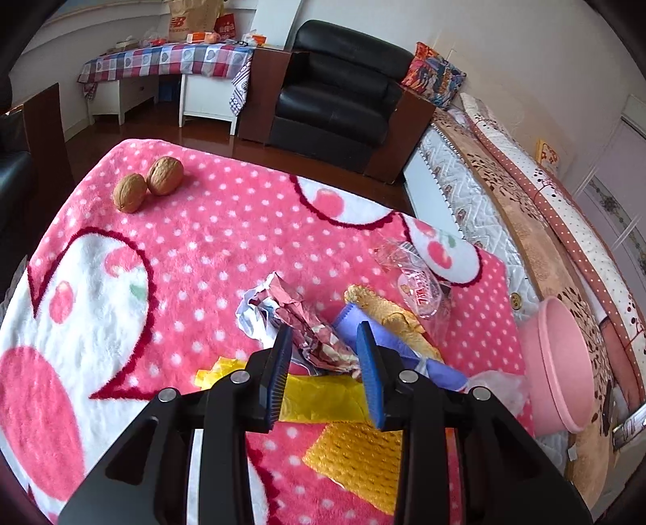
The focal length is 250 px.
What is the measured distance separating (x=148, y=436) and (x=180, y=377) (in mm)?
78

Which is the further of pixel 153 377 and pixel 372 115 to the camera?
pixel 372 115

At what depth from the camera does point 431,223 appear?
919 millimetres

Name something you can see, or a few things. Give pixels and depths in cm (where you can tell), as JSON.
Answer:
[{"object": "clear wrapper", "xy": [420, 282]}, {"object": "purple wrapper", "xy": [385, 336], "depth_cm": 14.7}, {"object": "pink dotted blanket", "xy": [225, 242], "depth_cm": 18.3}, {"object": "yellow bag", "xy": [323, 398], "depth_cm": 11.3}, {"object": "black armchair", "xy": [335, 104], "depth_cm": 101.0}, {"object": "checked-cloth side table", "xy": [160, 61]}]

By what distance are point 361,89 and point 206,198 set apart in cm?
146.7

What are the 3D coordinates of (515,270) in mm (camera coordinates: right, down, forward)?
(470, 11, 479)

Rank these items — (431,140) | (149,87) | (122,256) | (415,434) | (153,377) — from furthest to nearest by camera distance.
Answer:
(149,87), (431,140), (122,256), (153,377), (415,434)

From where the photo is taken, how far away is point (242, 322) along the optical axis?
0.145 m

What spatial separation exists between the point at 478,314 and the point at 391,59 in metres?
1.629

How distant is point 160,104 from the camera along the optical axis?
1.268 meters

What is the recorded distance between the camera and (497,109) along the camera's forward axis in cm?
123.4

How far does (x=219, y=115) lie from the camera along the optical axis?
109.3cm

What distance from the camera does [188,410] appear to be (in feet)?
0.207

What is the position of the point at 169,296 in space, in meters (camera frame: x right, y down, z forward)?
(-0.104, 0.020, 0.143)

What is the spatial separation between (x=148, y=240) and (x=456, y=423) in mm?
218

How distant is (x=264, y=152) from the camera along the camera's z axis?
3.862 feet

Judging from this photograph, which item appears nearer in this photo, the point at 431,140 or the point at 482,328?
the point at 482,328

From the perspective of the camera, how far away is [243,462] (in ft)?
0.153
